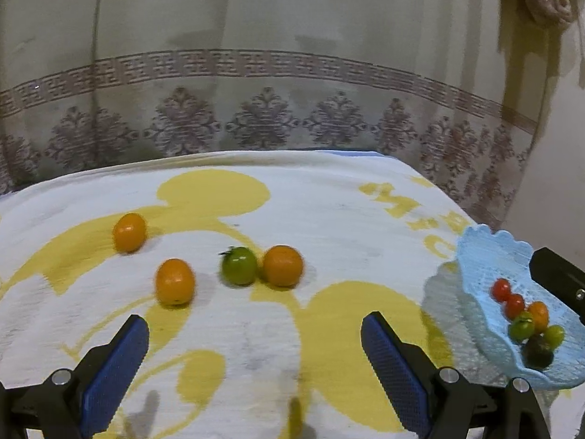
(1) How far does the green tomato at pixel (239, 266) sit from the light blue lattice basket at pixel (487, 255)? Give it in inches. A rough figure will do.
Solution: 11
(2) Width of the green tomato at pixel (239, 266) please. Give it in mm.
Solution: 34
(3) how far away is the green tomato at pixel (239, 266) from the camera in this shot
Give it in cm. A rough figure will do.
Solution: 25
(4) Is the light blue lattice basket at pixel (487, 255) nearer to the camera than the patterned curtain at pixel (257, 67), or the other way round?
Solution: light blue lattice basket
